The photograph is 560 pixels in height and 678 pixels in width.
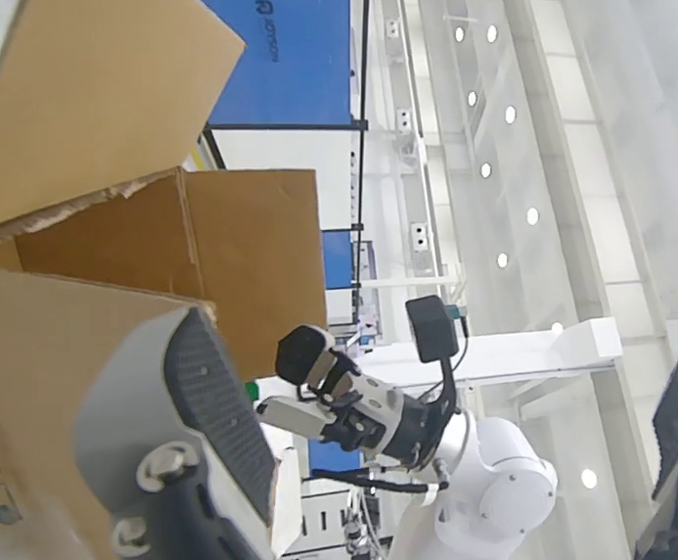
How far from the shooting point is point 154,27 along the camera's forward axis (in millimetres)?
259

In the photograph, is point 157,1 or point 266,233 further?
point 266,233

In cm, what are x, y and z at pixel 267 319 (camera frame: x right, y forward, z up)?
(-7.6, 53.8, -4.3)

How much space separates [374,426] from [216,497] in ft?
1.023

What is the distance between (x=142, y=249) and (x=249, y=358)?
0.500ft

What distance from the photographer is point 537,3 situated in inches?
233.33

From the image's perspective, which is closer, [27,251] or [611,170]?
[27,251]

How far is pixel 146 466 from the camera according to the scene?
8.4 centimetres

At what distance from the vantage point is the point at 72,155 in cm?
25.8

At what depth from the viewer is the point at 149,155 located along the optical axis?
369mm

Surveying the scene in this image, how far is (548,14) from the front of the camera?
5.876 metres

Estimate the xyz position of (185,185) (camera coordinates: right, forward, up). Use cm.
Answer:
(-14.3, 49.4, 8.9)

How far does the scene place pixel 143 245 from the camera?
521 mm

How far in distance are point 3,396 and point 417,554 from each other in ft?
1.228

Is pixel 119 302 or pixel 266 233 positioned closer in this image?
pixel 119 302

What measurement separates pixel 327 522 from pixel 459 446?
3162 millimetres

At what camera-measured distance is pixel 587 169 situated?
17.096 ft

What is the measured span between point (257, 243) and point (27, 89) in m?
0.342

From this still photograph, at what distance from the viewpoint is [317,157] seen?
3.602m

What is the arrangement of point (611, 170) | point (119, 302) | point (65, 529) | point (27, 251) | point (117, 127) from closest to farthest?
1. point (119, 302)
2. point (65, 529)
3. point (117, 127)
4. point (27, 251)
5. point (611, 170)

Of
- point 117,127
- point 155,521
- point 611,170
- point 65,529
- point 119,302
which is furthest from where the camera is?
point 611,170

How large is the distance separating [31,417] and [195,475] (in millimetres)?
154

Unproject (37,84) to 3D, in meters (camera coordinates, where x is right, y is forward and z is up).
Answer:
(-0.109, 0.200, 0.071)
